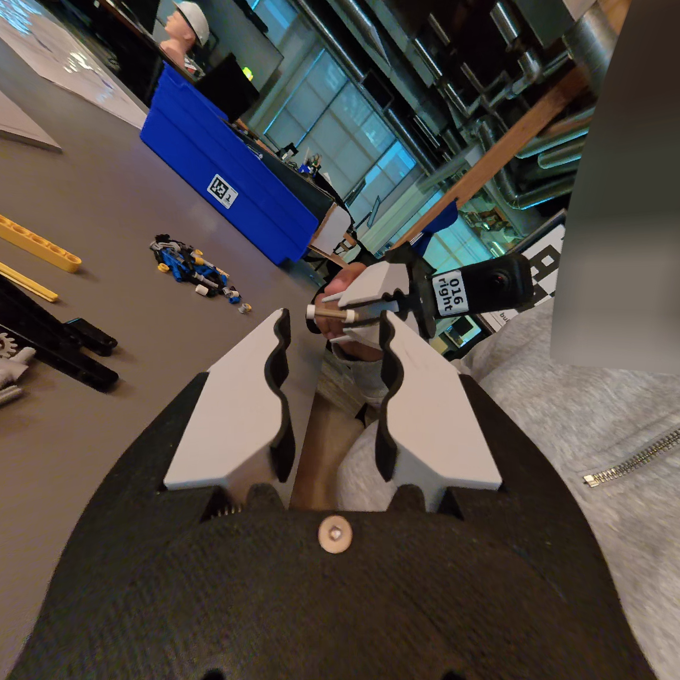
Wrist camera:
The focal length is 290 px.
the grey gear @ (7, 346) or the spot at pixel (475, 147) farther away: the spot at pixel (475, 147)
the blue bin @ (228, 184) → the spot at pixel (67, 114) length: 18 cm
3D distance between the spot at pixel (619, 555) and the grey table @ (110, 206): 41 cm
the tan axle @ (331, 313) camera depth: 15 cm
